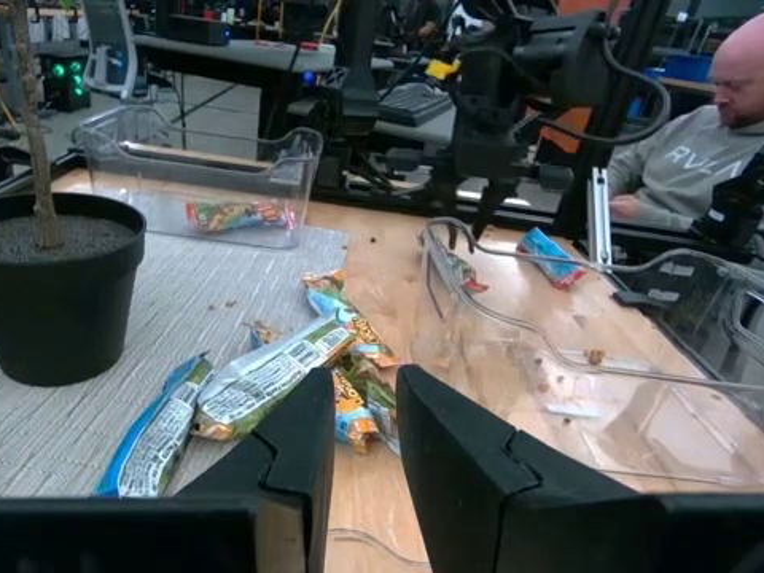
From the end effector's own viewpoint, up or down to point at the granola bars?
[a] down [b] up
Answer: a
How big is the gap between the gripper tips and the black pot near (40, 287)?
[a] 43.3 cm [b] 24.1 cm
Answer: b
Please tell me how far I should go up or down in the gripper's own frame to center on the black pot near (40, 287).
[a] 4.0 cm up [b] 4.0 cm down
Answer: b
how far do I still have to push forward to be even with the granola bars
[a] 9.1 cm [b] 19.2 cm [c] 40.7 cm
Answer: b
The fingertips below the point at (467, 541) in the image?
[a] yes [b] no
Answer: b
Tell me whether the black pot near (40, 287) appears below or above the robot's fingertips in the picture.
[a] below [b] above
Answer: b
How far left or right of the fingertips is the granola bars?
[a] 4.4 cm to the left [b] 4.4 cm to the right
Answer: a
